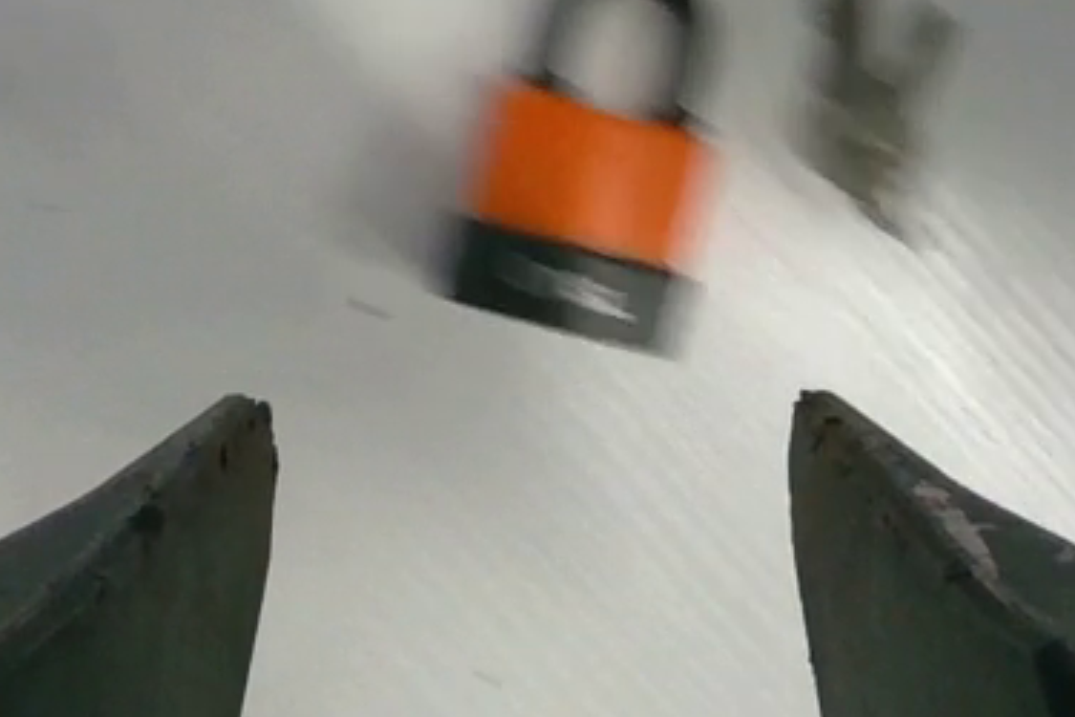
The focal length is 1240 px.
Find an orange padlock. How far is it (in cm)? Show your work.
Position in the image: (589, 173)
Opposite edges: (488, 112), (708, 167)
Span in the image = sqrt((708 - 488)**2 + (167 - 112)**2) = 227 px
Real span ~ 4.3 cm
Depth = focal length * real span / span in the image = 1240 * 4.3 / 227 = 23.5 cm
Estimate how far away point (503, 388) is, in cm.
25.4
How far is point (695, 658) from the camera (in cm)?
26.7
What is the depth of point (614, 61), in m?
0.24
